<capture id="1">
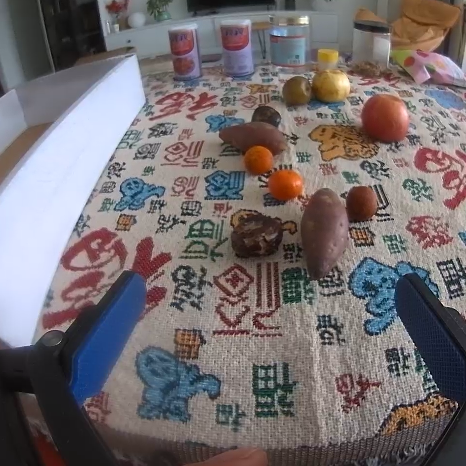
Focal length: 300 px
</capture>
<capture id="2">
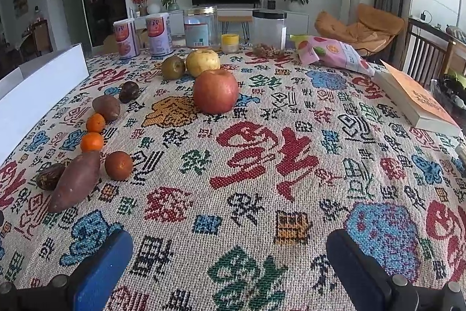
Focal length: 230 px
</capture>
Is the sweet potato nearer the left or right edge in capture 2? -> left
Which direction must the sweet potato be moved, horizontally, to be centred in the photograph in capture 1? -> left
